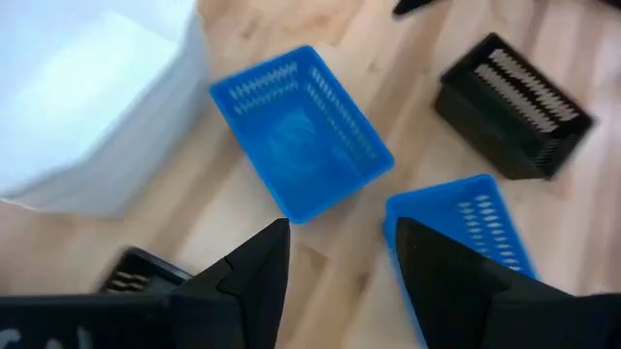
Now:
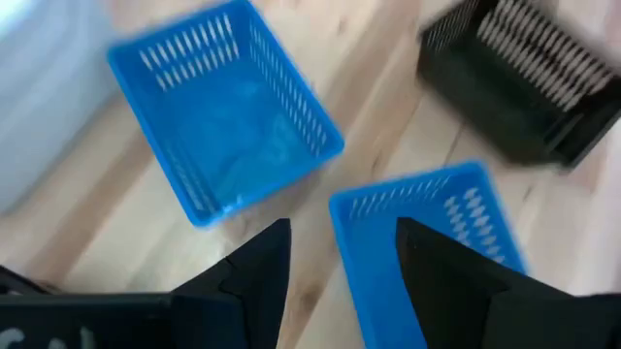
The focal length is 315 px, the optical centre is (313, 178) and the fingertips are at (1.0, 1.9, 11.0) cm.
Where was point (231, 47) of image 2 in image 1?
[293, 83]
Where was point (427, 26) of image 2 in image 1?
[445, 73]
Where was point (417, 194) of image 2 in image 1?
[442, 199]
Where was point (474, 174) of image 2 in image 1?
[485, 183]
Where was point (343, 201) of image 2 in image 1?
[395, 203]
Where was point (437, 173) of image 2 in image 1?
[459, 183]
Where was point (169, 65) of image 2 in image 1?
[247, 97]
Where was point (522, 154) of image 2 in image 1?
[514, 169]
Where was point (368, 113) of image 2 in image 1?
[397, 137]
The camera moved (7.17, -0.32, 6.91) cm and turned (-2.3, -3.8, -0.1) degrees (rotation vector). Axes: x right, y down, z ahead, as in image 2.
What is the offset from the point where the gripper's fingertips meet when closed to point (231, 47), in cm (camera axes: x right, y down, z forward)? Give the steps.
In image 1: (293, 83)
Lens distortion: small
With the camera's turn undone = (293, 83) rotated by (2.3, 3.8, 0.1) degrees = (314, 69)
Disparity in x = 314 − 231 = 83 px
Pixels from centre = 314 − 313 = 1 px
Depth = (focal length × move right − pixels from centre × move ahead) ÷ disparity = (315 × 7.17 − 1 × 6.91) ÷ 83 = (2258.55 − 6.91) ÷ 83 = 2251.64 ÷ 83 = 27.1 cm
Right of the camera = (x − centre x) × depth ÷ focal length = (231 − 313) × 27.1 ÷ 315 = -7.1 cm
Down from the camera = (y − centre y) × depth ÷ focal length = (47 − 178) × 27.1 ÷ 315 = -11.3 cm
Offset = (right, down, depth) − fingertips = (-7.1, -11.3, 27.1) − (1.0, 1.9, 11.0) = (-8.1, -13.2, 16.1) cm
Would the fingertips close on that exact spot? no
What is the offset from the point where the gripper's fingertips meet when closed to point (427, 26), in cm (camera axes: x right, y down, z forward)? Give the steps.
In image 1: (445, 73)
Lens distortion: small
With the camera's turn undone = (445, 73) rotated by (2.3, 3.8, 0.1) degrees = (473, 55)
Disparity in x = 473 − 427 = 46 px
Pixels from centre = 473 − 313 = 160 px
Depth = (focal length × move right − pixels from centre × move ahead) ÷ disparity = (315 × 7.17 − 160 × 6.91) ÷ 46 = (2258.55 − 1105.6) ÷ 46 = 1152.95 ÷ 46 = 25.1 cm
Right of the camera = (x − centre x) × depth ÷ focal length = (427 − 313) × 25.1 ÷ 315 = 9.1 cm
Down from the camera = (y − centre y) × depth ÷ focal length = (26 − 178) × 25.1 ÷ 315 = -12.1 cm
Offset = (right, down, depth) − fingertips = (9.1, -12.1, 25.1) − (1.0, 1.9, 11.0) = (8.1, -14.0, 14.1) cm
Would the fingertips close on that exact spot? no
